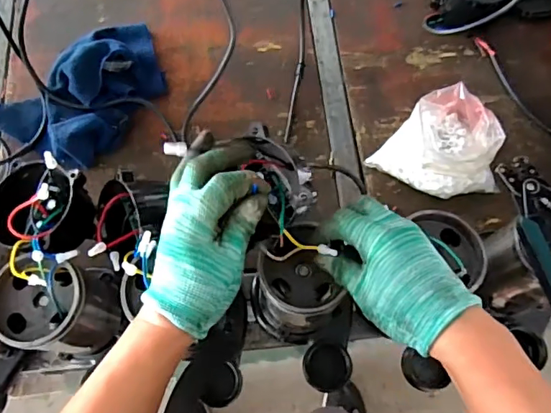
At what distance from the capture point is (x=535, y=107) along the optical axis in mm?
763

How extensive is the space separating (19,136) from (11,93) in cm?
7.9

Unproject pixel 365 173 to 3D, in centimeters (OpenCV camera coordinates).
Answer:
(12.7, -5.1, 71.6)

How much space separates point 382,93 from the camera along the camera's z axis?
0.748 metres

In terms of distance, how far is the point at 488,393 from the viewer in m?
0.359

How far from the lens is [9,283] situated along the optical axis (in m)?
0.488

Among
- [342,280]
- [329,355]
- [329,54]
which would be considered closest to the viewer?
[342,280]

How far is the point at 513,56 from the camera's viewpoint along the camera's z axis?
2.514 ft

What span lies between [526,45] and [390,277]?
1.849 feet

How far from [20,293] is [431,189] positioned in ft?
1.638

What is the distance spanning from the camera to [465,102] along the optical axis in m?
0.664

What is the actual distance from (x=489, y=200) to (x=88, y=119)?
567 mm

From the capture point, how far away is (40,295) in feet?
1.640

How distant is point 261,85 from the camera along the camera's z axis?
749mm

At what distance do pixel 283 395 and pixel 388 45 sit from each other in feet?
3.021

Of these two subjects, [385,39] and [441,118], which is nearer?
[441,118]

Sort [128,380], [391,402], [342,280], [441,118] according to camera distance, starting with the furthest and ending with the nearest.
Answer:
[391,402], [441,118], [342,280], [128,380]

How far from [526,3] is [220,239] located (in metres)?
0.684

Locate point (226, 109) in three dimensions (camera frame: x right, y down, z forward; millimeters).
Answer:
(-75, -150, 742)

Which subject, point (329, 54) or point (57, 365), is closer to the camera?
point (57, 365)

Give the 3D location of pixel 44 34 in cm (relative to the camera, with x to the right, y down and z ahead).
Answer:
(-39.0, -29.2, 79.8)

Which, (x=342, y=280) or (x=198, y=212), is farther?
(x=342, y=280)

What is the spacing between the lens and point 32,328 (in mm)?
482
